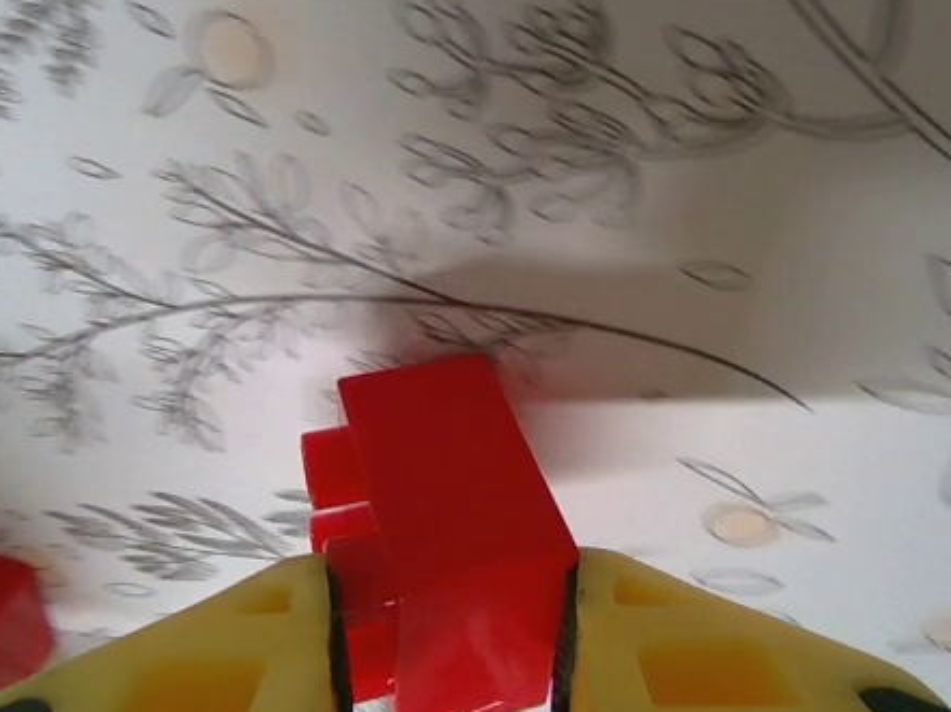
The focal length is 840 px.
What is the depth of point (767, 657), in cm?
6.9
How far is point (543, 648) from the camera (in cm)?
9.1
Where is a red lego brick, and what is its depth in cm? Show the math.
Position in the image: (442, 534)
Opposite edges: (336, 571), (555, 509)
Apparent span = √((555 - 336)² + (571 - 509)²) = 228 px
Physical span ≈ 2.4 cm
Distance from the camera = focal length × physical span / apparent span = 840 × 2.4 / 228 = 8.8 cm
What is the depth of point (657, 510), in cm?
11.7
